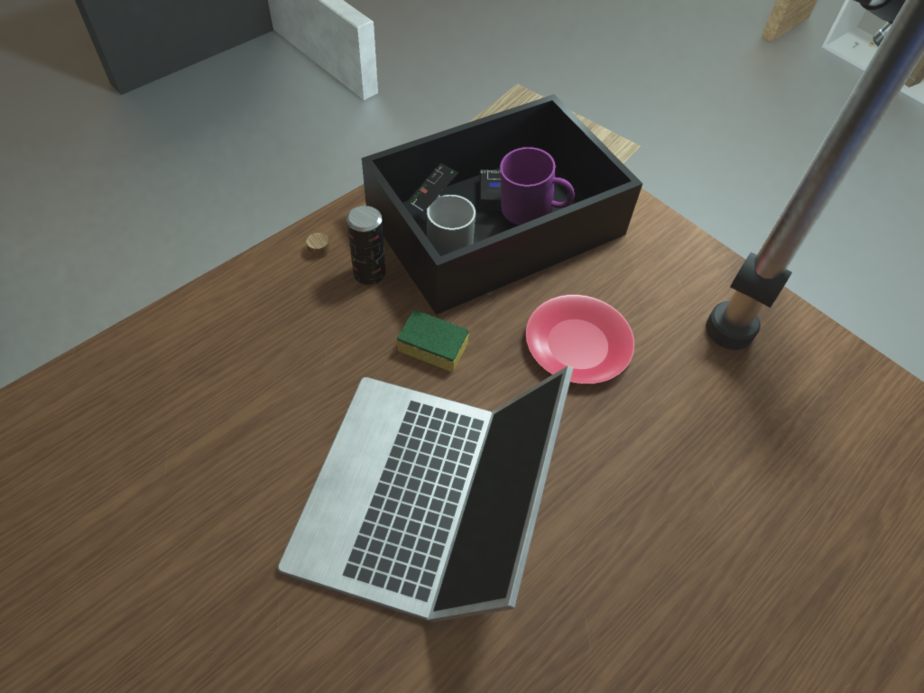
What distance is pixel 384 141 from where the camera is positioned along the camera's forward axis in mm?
2294

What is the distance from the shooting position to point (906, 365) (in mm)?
1875

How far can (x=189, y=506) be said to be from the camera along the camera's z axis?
92.9 cm

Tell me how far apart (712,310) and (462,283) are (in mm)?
398

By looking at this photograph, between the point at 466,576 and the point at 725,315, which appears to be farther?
the point at 725,315

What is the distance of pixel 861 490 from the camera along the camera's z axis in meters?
0.983

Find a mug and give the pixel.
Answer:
(450, 217)

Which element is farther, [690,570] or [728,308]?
[728,308]

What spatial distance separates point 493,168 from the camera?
1313mm

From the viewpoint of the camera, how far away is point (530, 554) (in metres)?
0.912

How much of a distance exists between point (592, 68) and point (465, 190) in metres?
1.555

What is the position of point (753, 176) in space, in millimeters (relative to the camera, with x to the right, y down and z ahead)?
(944, -550, 2274)

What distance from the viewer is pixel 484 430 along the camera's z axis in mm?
997

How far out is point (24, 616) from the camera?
84.3cm

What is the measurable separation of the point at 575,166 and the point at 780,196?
1254 millimetres

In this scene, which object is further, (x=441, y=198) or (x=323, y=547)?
(x=441, y=198)

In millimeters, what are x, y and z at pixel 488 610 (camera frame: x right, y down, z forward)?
(28, 277, 738)

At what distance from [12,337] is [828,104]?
269.6cm

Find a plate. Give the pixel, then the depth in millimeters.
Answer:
(580, 337), 1106 millimeters
